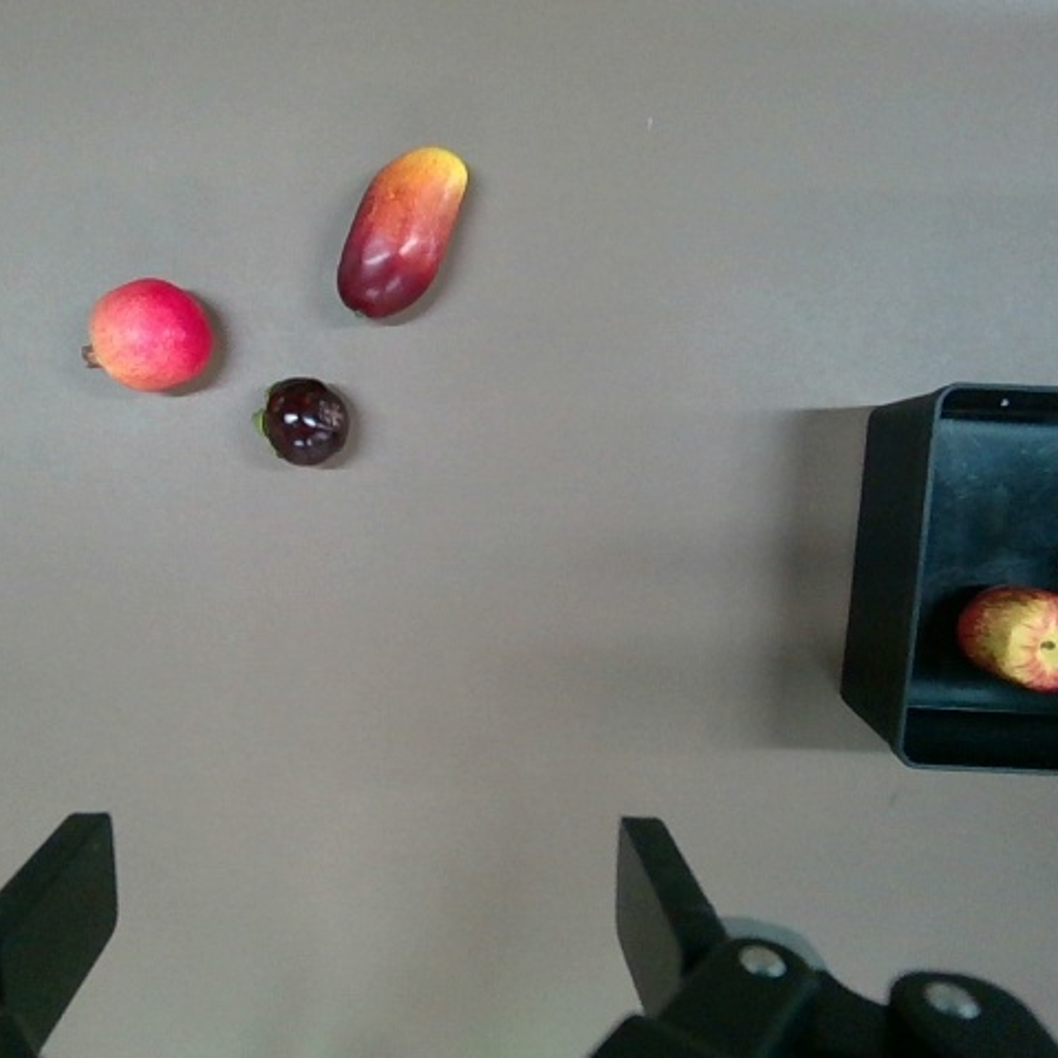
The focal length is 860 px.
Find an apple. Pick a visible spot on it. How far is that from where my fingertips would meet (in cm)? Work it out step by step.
Where the fingertips would meet: at (365, 861), depth ≈ 16.4 cm
Apple: at (1032, 640), depth ≈ 56.1 cm
Forward = object depth - fingertip depth = 56.1 - 16.4 = 39.7 cm
Right of the fingertips ≈ 41.7 cm
Down from the fingertips ≈ 0.5 cm
Straight-line distance = √(forward² + right² + down²) = √(39.7² + 41.7² + 0.5²) = 57.6 cm
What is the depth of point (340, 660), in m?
0.648
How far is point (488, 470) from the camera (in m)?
0.626
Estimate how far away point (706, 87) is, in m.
0.589
